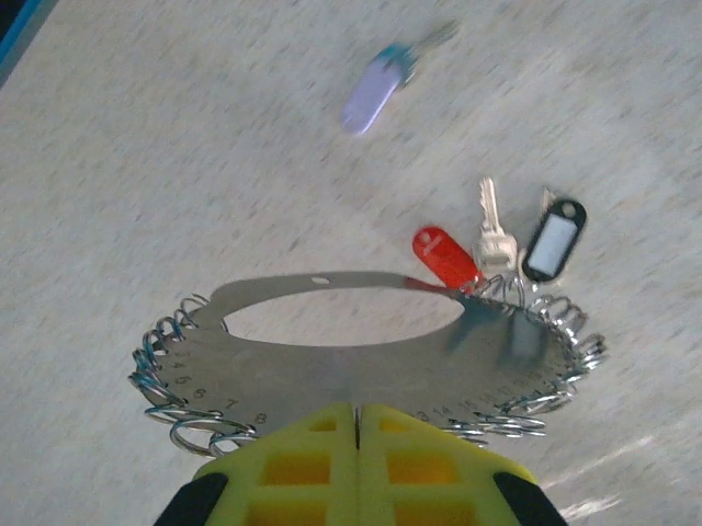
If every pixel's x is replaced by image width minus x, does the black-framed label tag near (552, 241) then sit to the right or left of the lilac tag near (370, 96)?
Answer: Left
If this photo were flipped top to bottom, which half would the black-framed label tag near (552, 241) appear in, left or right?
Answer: Right
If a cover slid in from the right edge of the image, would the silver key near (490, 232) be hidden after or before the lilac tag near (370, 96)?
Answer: Before
